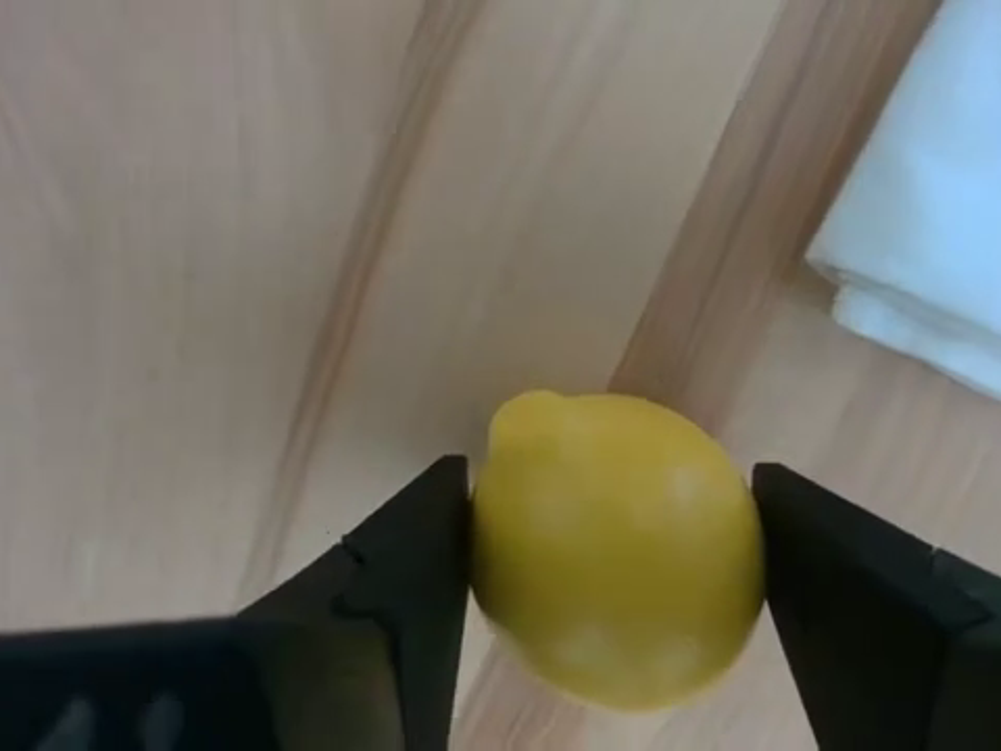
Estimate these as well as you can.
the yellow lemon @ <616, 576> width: 3.8 centimetres.
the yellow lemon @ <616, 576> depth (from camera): 8.4 centimetres.
